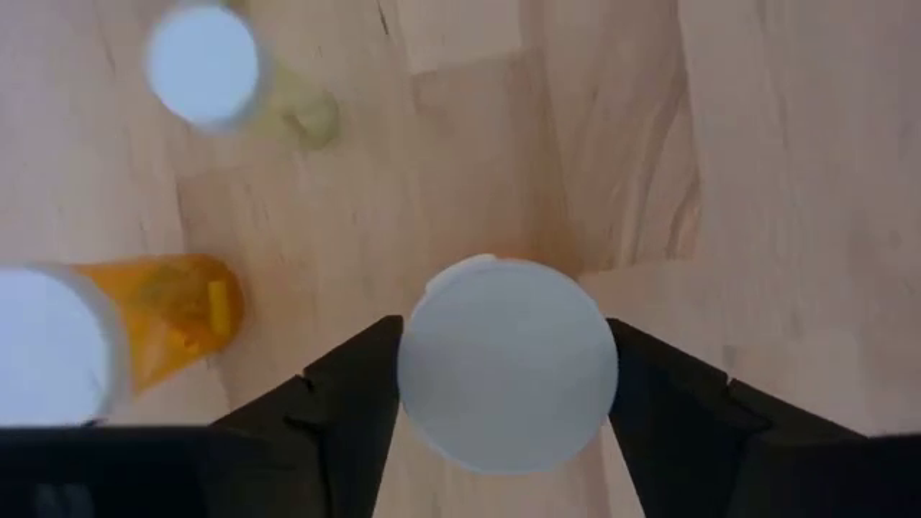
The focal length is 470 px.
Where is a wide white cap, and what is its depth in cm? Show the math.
Pixel: (203, 49)
Edges: (147, 66), (261, 66)
Apparent span = 261 - 147 = 114 px
Real span ~ 2.7 cm
Depth = focal length * real span / apparent span = 470 * 2.7 / 114 = 11.1 cm
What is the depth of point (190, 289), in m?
0.15
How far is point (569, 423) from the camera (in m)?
0.10
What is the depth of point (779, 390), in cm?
17.4
